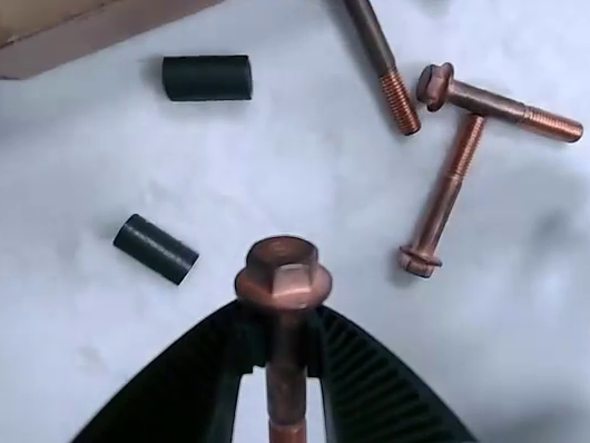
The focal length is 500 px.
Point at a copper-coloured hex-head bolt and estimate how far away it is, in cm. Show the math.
Pixel: (438, 89)
Opposite edges: (420, 78), (552, 138)
Apparent size = √((552 − 420)² + (138 − 78)²) = 145 px
True size ≈ 6.6 cm
Depth = focal length × true size / apparent size = 500 × 6.6 / 145 = 22.8 cm
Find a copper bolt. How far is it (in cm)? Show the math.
Pixel: (419, 259)
Opposite edges: (415, 273), (463, 119)
Apparent size = √((463 − 415)² + (273 − 119)²) = 161 px
True size ≈ 7.3 cm
Depth = focal length × true size / apparent size = 500 × 7.3 / 161 = 22.7 cm
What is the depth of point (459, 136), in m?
0.227
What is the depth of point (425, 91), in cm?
21.3
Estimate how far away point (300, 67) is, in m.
0.222
